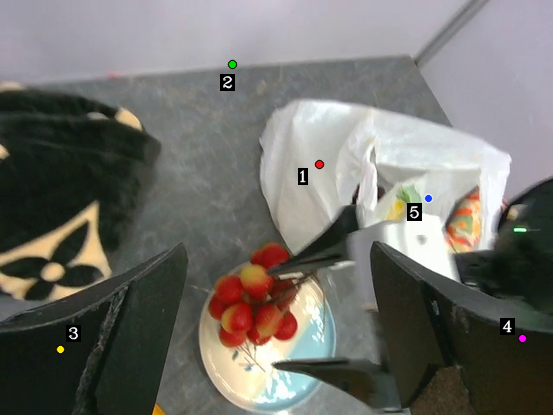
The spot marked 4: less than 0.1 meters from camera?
Yes
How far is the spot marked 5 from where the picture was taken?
I'd estimate 0.521 meters.
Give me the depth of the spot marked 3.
0.065 meters or so.
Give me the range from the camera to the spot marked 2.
The spot marked 2 sits about 0.661 meters away.
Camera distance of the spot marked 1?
Roughly 0.482 meters.
